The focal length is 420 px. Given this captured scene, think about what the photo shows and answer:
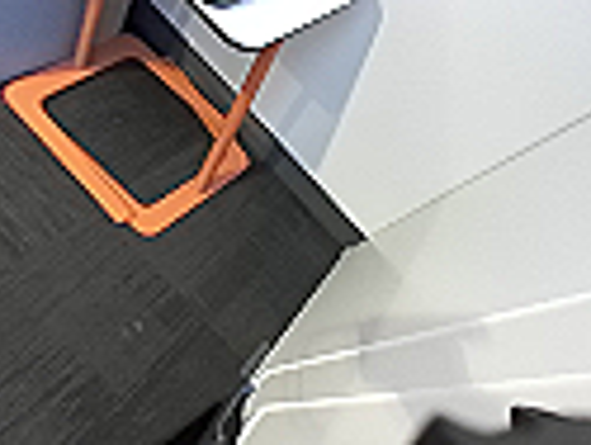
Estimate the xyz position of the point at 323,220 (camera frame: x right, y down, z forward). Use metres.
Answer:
(0.089, -0.007, 1.336)

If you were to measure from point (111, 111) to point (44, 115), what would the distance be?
0.519ft

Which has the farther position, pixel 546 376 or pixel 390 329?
pixel 390 329

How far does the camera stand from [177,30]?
1.220 m

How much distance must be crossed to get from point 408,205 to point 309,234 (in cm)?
31.1

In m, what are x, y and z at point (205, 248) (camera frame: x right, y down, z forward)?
(-0.233, 0.068, 1.101)

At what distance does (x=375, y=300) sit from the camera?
0.876 meters

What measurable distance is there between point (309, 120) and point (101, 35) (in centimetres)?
61.2

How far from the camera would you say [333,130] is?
1146 millimetres

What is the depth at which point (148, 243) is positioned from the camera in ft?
3.371

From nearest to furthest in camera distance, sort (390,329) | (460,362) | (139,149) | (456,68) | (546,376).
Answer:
(546,376) < (460,362) < (390,329) < (456,68) < (139,149)

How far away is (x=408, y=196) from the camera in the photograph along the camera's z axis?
45.02 inches

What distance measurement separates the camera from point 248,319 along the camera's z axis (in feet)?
3.537

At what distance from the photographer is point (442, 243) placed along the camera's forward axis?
0.866 meters

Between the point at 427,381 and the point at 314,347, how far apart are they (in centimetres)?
37.9

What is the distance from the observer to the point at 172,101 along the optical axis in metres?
1.237

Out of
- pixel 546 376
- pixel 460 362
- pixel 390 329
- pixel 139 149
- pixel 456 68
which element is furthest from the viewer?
pixel 139 149

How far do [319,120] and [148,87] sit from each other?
1.633 ft

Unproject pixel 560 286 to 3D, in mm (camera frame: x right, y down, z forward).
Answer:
(323, 78, 516)

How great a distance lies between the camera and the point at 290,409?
759mm

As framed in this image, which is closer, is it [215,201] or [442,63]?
[442,63]

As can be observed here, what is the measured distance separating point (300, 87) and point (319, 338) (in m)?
0.644
